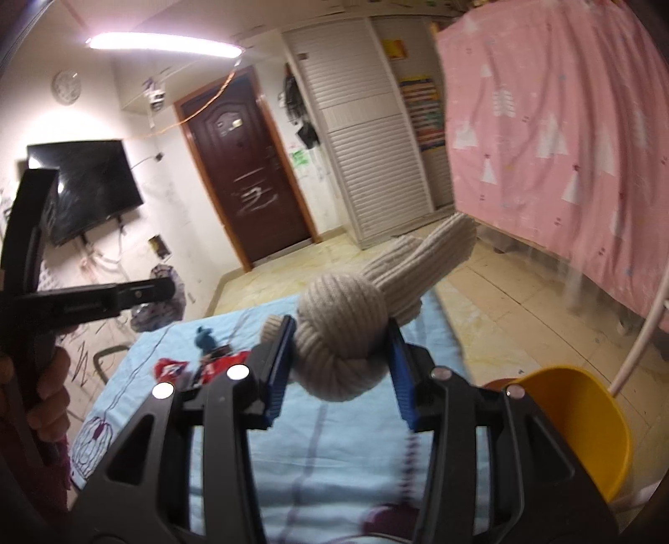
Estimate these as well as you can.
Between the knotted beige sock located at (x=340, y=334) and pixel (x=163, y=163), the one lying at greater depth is pixel (x=163, y=163).
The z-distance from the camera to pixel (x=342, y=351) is 10 cm.
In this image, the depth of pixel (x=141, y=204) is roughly 141 cm.
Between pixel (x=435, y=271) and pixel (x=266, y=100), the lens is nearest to pixel (x=435, y=271).
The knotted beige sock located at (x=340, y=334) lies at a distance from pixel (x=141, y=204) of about 198 cm.
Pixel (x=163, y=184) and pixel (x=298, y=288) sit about 162 cm from each other.
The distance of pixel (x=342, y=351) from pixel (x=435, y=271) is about 6 cm.
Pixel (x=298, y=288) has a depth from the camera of 202 cm.
